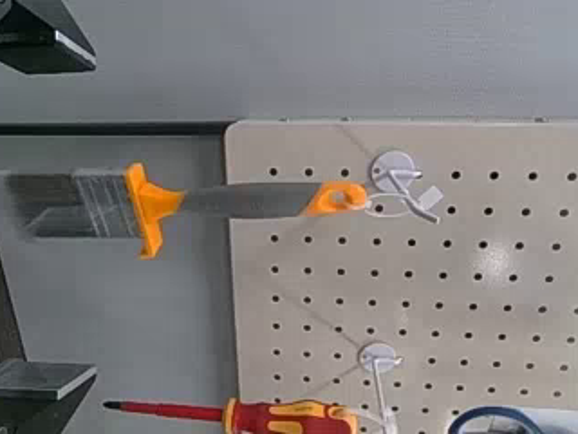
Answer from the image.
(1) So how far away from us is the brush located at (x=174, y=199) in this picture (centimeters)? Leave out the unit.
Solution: 23.7
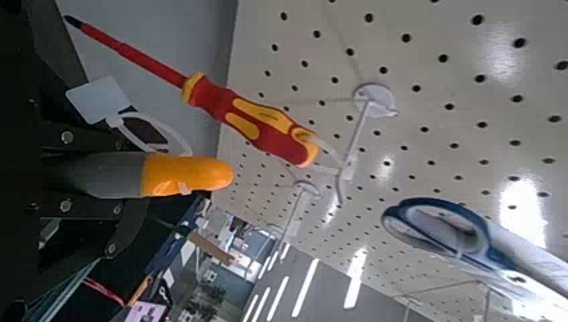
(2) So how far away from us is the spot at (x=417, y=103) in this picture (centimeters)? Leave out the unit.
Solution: 23.0
